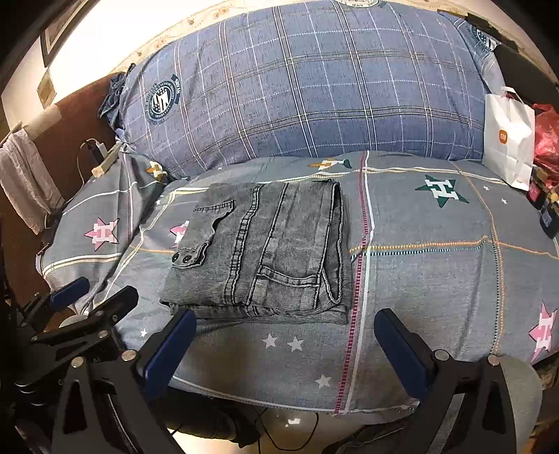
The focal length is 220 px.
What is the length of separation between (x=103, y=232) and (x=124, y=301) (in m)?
0.441

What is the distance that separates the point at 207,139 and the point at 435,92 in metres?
0.620

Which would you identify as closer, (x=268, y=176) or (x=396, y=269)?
(x=396, y=269)

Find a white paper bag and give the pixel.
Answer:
[508,139]

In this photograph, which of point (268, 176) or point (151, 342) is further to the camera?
point (268, 176)

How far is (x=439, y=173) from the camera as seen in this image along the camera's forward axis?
335 millimetres

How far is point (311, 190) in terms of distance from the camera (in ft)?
0.905

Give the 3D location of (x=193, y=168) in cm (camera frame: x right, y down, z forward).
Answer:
(-27.3, -23.5, 58.9)

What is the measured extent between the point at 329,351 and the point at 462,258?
0.217m

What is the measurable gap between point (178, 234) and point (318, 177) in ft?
0.963

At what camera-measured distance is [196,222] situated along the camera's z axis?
1.030 feet

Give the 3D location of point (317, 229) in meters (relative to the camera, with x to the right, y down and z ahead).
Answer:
(0.042, -0.019, 0.259)

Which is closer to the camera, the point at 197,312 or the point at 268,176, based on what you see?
the point at 197,312

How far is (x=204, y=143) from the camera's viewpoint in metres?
0.530

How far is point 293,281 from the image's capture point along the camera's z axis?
219mm

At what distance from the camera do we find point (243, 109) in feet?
1.529

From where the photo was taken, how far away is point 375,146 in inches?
17.83

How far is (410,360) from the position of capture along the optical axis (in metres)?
0.067
